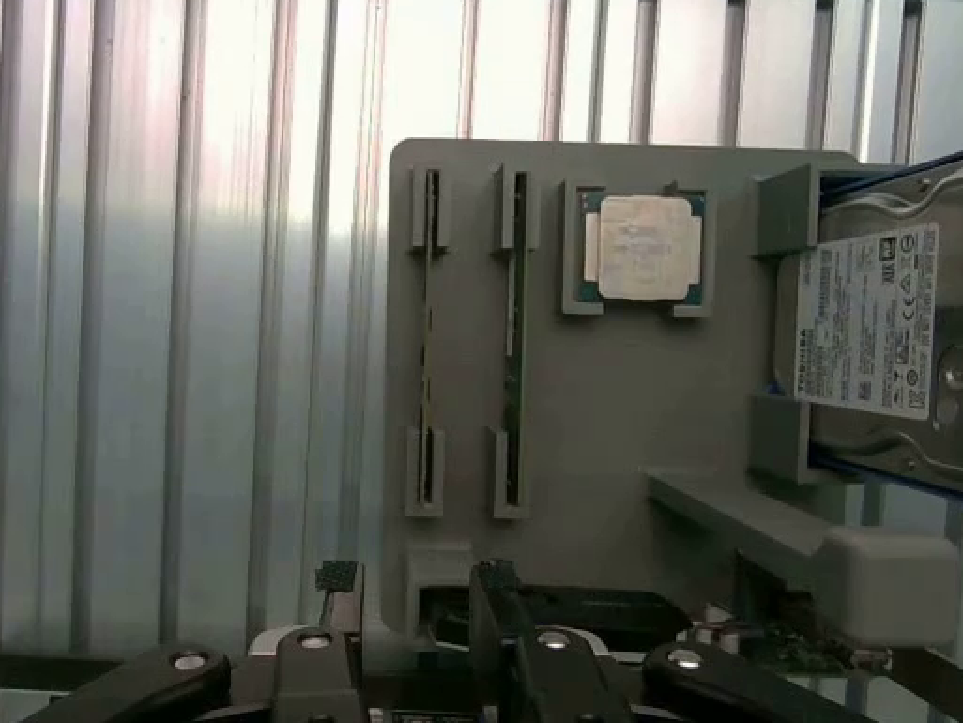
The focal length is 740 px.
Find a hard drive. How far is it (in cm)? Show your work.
Location: (881, 305)
Edge pixels: (879, 177), (879, 472)
Size in the image = 472 − 177 = 295 px
True size ≈ 10.4 cm
Depth = focal length × true size ÷ size in the image = 740 × 10.4 ÷ 295 = 26.1 cm
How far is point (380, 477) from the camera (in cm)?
33.0
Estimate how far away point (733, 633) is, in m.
0.263
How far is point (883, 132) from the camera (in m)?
0.329
